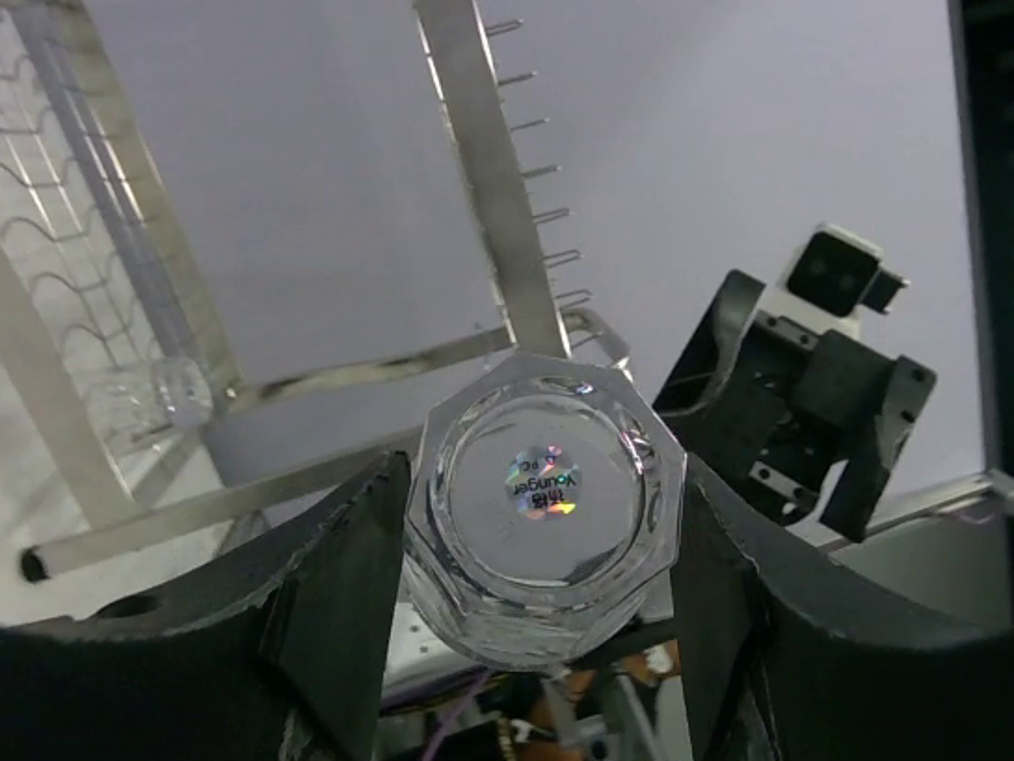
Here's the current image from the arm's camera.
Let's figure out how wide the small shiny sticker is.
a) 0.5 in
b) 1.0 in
a) 0.5 in
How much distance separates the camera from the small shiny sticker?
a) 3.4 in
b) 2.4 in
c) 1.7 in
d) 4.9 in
d) 4.9 in
